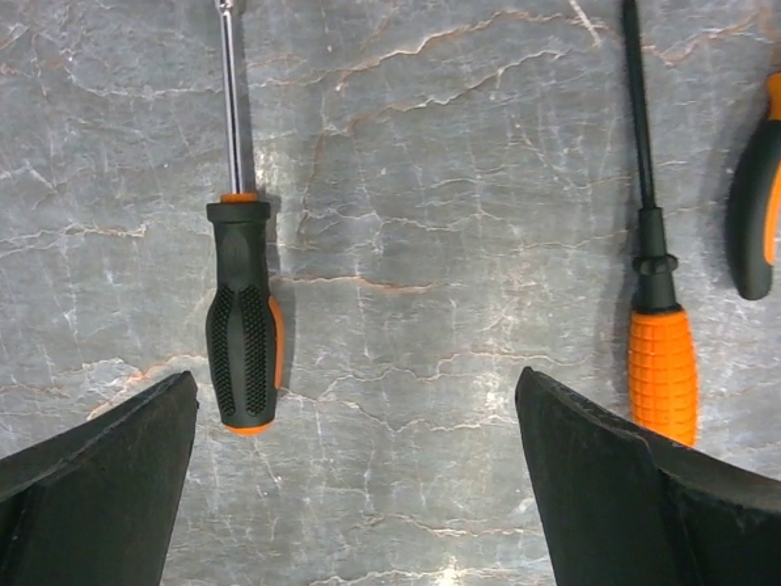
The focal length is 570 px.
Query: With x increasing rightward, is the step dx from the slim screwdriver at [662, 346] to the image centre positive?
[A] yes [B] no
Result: B
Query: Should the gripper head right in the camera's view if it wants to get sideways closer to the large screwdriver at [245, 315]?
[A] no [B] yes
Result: A
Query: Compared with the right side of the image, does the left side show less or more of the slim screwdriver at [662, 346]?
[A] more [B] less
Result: B
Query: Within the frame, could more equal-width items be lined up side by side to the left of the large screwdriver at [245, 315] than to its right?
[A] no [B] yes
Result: A
